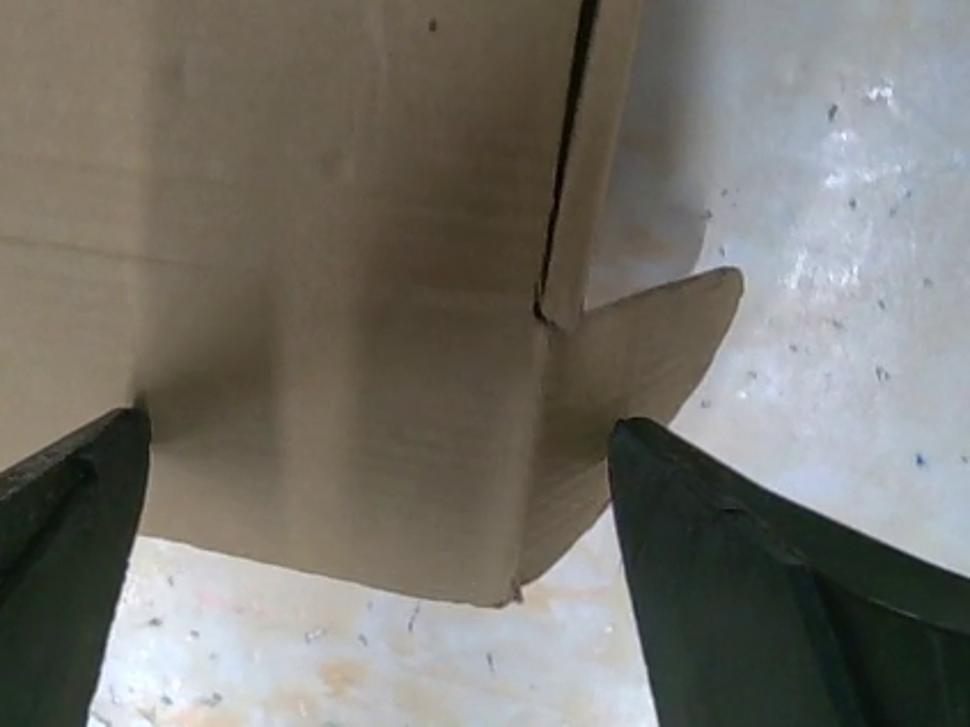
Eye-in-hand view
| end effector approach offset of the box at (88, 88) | 2.6 centimeters |
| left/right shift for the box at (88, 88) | 3.9 centimeters left |
